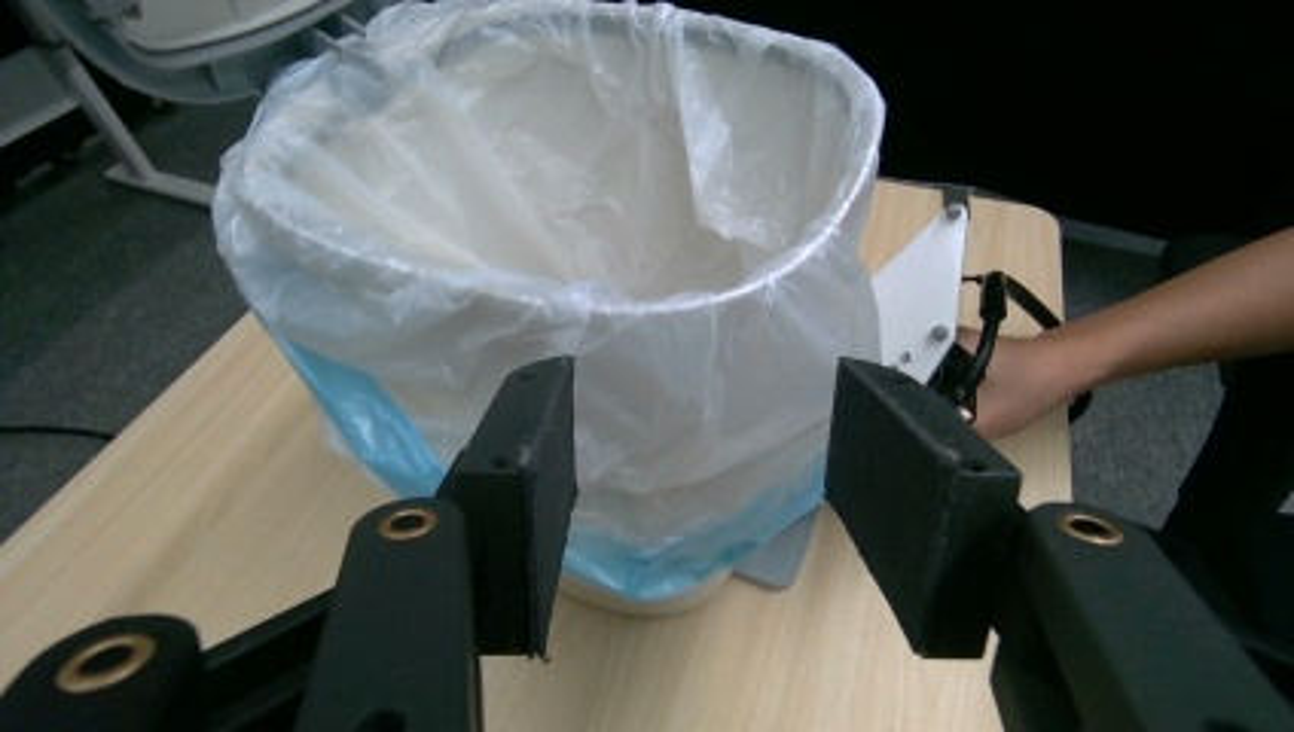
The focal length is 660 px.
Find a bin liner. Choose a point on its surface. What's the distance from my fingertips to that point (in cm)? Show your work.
Where the fingertips would meet: at (707, 404), depth ~ 11.2 cm
Bin liner: at (541, 178), depth ~ 35.4 cm
Forward = object depth - fingertip depth = 35.4 - 11.2 = 24.2 cm
Right of the fingertips ~ -6.5 cm
Down from the fingertips ~ -10.6 cm
Straight-line distance = sqrt(forward**2 + right**2 + down**2) = sqrt(24.2**2 + (-6.5)**2 + (-10.6)**2) = 27.2 cm
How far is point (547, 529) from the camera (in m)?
0.08
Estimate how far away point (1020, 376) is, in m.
0.37
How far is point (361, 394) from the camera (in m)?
0.21
